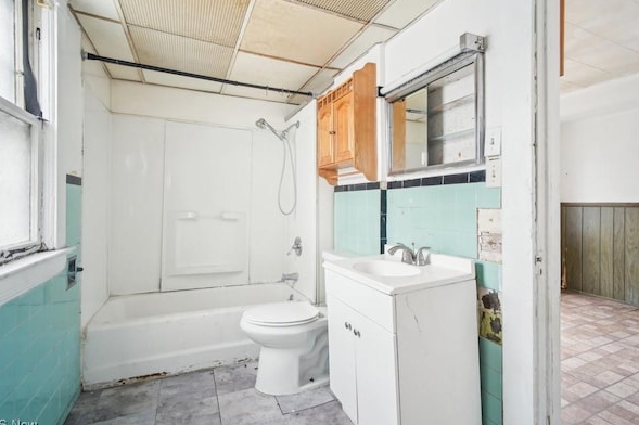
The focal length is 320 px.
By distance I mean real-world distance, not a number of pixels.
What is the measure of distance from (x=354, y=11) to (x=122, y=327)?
2383 mm

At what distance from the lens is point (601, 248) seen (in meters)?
3.79

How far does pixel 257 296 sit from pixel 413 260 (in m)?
1.82

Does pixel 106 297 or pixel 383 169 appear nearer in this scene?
pixel 383 169

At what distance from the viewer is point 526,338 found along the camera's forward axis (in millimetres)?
1242

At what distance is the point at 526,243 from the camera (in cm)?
123

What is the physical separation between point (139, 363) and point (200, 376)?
39 cm

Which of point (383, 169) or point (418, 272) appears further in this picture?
point (383, 169)

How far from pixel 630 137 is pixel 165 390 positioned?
5061mm

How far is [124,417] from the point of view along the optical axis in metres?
1.75

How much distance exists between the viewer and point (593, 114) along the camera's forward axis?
366cm

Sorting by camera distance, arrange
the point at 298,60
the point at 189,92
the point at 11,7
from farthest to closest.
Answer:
the point at 189,92, the point at 298,60, the point at 11,7

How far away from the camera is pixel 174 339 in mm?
2227

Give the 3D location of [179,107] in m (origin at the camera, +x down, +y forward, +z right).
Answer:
(-0.96, 2.93, -1.27)

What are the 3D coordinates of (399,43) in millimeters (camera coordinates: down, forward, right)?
(-1037, 1947, 494)

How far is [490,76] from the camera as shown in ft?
4.60

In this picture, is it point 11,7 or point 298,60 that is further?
point 298,60

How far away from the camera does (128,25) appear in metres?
1.93

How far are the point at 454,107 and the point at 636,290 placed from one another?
354cm

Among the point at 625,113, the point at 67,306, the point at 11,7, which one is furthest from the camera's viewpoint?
the point at 625,113

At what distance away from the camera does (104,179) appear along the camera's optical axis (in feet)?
8.35

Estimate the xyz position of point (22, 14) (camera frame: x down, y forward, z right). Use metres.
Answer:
(-0.86, 1.41, -1.29)

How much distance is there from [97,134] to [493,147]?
255cm
